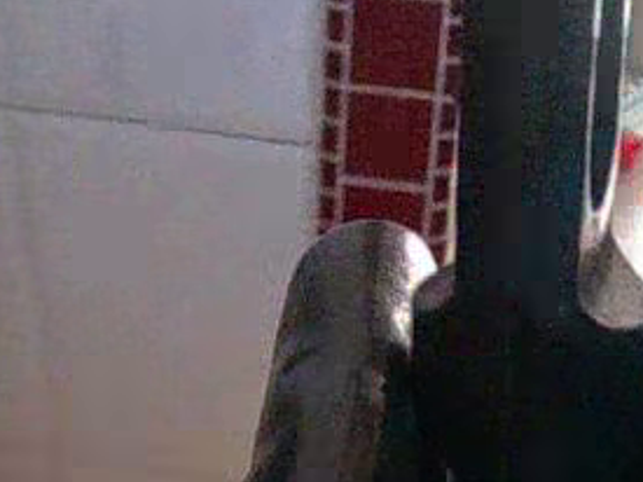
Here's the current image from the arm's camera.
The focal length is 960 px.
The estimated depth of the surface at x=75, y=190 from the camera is 56.5 centimetres.
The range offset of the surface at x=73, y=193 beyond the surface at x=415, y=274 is 46.7 centimetres.
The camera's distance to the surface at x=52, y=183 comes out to 56.7 centimetres.
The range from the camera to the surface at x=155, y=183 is 55.1 centimetres.
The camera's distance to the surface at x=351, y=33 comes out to 48.3 centimetres.
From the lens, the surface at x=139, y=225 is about 56.4 centimetres away.
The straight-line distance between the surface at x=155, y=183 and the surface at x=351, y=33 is 14.4 centimetres.
